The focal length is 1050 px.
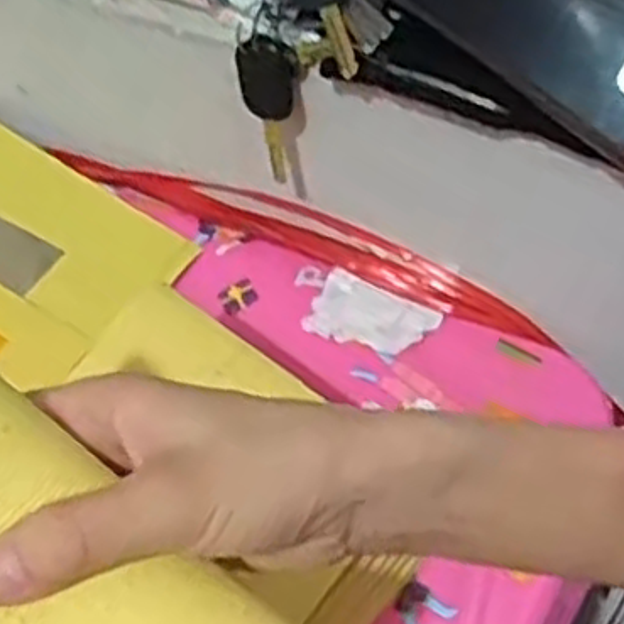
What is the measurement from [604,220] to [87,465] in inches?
11.35

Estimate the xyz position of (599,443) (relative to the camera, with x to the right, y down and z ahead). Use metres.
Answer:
(0.095, 0.044, 0.346)

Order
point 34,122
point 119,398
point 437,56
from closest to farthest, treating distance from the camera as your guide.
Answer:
point 119,398
point 437,56
point 34,122

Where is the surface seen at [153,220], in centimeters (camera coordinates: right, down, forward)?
(-9.7, -5.5, 63.8)

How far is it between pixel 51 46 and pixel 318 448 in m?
0.409

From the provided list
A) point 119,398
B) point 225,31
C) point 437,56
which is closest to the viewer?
point 119,398

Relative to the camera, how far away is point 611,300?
0.530m

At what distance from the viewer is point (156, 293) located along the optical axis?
1.656ft

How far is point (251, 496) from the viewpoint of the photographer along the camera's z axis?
0.959 ft

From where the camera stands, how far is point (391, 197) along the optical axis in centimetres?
56.2

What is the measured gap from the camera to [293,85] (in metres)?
0.536

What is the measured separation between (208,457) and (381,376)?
267mm

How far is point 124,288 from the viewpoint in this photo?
61.0 cm

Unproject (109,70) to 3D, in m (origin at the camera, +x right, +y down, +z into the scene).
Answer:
(-0.118, -0.140, 0.611)

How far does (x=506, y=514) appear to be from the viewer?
0.328 meters

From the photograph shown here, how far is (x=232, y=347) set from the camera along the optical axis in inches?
19.09

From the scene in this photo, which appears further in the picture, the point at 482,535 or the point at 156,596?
the point at 482,535

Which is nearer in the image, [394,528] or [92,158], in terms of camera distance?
[394,528]

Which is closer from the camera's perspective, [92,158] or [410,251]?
[410,251]

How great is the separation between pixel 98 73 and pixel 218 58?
9.6cm

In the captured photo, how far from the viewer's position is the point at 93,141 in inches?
26.23

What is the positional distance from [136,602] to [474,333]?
31.7 cm
